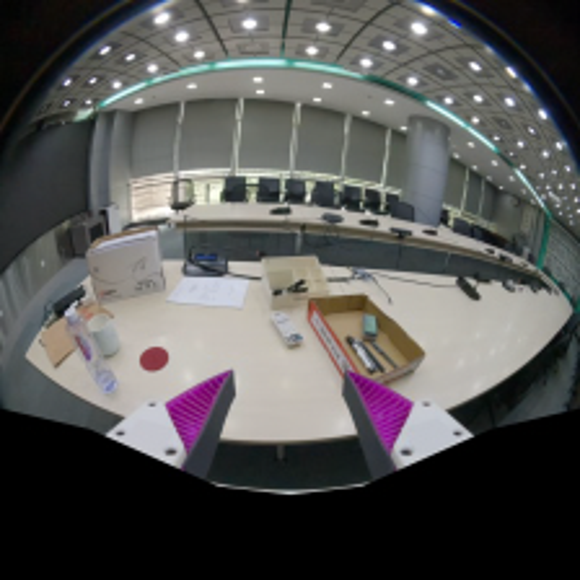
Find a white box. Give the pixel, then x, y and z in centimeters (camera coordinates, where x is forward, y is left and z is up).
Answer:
(125,262), at (65.7, 60.5, 9.5)

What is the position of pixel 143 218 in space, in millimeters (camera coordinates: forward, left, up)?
(4428, 3580, 1697)

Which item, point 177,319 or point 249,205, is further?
point 249,205

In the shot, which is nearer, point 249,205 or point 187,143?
point 249,205

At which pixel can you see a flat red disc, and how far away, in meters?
(148, 361), 0.495 meters

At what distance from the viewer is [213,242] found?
2.332m

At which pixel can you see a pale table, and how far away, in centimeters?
(260, 363), 55.6 centimeters

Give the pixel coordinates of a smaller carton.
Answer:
[291, 278]

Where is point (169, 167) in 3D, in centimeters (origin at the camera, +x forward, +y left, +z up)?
(406.9, 279.7, 279.6)

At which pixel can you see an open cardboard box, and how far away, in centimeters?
(366,337), 66.2 centimeters

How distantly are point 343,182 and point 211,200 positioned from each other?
3.354 metres

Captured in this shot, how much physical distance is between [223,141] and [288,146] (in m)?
1.526

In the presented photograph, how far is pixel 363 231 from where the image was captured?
2.061m

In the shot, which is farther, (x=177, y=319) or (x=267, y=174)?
(x=267, y=174)

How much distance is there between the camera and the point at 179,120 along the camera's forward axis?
3531 millimetres

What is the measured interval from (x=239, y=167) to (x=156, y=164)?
6.664 ft

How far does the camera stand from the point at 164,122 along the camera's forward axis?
3420 millimetres

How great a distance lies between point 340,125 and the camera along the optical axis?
4.495 metres

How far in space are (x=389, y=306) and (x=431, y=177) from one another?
4.140m

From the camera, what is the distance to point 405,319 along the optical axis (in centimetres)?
78.3

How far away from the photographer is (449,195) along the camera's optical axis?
18.925 feet

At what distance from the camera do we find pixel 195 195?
460.6 centimetres
